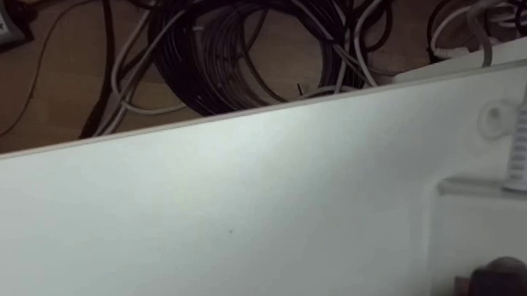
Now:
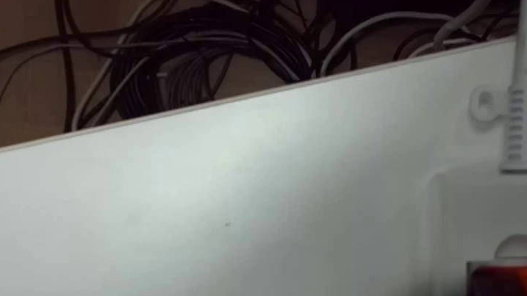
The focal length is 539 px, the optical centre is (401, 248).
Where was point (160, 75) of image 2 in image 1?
[196, 28]
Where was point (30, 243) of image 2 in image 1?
[58, 238]
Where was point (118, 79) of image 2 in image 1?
[155, 32]
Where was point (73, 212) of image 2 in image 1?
[95, 212]
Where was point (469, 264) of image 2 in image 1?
[461, 282]
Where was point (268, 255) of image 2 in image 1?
[273, 260]
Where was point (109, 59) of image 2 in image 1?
[147, 10]
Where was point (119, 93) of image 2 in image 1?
[156, 46]
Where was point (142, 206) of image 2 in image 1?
[158, 209]
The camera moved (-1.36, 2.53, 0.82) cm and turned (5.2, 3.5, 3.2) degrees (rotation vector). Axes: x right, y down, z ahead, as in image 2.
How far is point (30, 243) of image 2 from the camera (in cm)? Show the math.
In image 1: (58, 238)
Lens distortion: small
With the camera's turn undone = (58, 238) rotated by (-5.2, -3.5, -3.2) degrees = (10, 309)
Disparity in y = 309 - 243 = 66 px
Pixels from centre = 309 - 248 = 61 px
Depth = (focal length * move down - pixels from centre * move ahead) / disparity = (539 * 2.53 - 61 * 0.82) / 66 = (1363.67 - 50.02) / 66 = 1313.65 / 66 = 19.9 cm
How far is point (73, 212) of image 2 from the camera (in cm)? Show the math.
In image 1: (95, 212)
Lens distortion: small
With the camera's turn undone = (95, 212) rotated by (-5.2, -3.5, -3.2) degrees = (50, 279)
Disparity in y = 279 - 212 = 67 px
Pixels from centre = 279 - 248 = 31 px
Depth = (focal length * move down - pixels from centre * move ahead) / disparity = (539 * 2.53 - 31 * 0.82) / 67 = (1363.67 - 25.42) / 67 = 1338.25 / 67 = 20.0 cm
